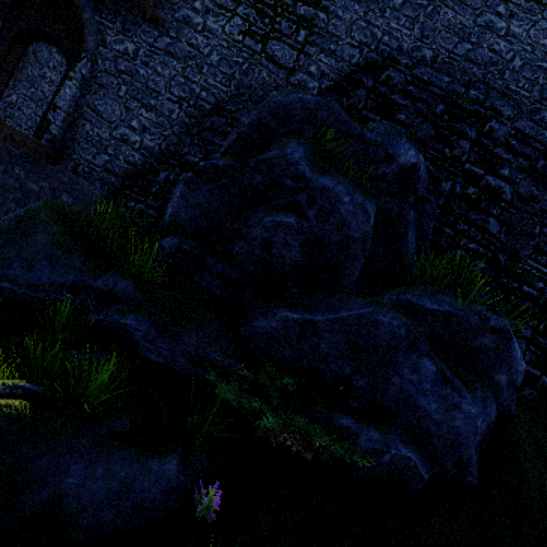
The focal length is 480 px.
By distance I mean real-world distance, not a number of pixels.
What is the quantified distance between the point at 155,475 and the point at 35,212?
561 cm

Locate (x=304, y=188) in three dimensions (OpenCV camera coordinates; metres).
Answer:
(0.54, -1.60, 9.32)

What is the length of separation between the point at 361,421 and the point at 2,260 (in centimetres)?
646

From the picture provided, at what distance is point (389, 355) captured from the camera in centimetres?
806

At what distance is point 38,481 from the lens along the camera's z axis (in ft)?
17.5

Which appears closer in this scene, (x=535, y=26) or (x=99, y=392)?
(x=99, y=392)

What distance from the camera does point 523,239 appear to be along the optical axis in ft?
42.5

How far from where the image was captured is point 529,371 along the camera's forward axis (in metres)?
12.5

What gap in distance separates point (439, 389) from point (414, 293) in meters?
1.99

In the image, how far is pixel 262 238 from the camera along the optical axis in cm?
901

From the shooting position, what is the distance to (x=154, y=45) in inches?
503

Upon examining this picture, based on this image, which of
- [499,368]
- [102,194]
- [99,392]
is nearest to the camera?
[99,392]

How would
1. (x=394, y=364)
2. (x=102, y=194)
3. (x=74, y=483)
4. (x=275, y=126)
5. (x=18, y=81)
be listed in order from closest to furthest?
(x=74, y=483)
(x=394, y=364)
(x=275, y=126)
(x=102, y=194)
(x=18, y=81)

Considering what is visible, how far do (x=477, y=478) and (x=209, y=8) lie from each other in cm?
1246

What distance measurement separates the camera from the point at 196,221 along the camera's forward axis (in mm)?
9834

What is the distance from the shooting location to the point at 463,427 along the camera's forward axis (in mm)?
7984

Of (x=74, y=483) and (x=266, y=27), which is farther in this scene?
(x=266, y=27)

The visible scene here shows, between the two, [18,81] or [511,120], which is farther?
[18,81]

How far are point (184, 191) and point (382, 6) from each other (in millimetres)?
7715

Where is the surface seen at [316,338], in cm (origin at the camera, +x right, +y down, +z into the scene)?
(67, 109, 802)

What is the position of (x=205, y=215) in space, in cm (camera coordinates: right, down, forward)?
(-144, -117, 979)

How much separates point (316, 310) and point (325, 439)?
7.16 ft

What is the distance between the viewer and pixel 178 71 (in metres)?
12.8
